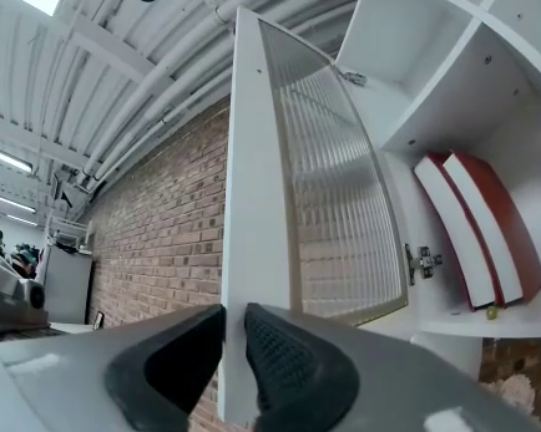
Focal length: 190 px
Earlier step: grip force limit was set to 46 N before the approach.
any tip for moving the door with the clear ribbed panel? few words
Swing slowly, don't press the panel
Has the red brick wall at pixel (x=155, y=230) got more than 1.6 meters of space between it and the camera? (Y/N)
N
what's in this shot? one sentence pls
A gripper is at the edge of an open white cabinet door with a ribbed clear panel, with red and white book-like items on a shelf and a brick wall behind.
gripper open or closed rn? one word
Closed
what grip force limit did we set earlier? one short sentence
The grip force limit was set to 46 N.
What is the true 3D distance from the red brick wall at pixel (x=155, y=230) to pixel (x=87, y=107)? A rough figure will do.
1.7 meters
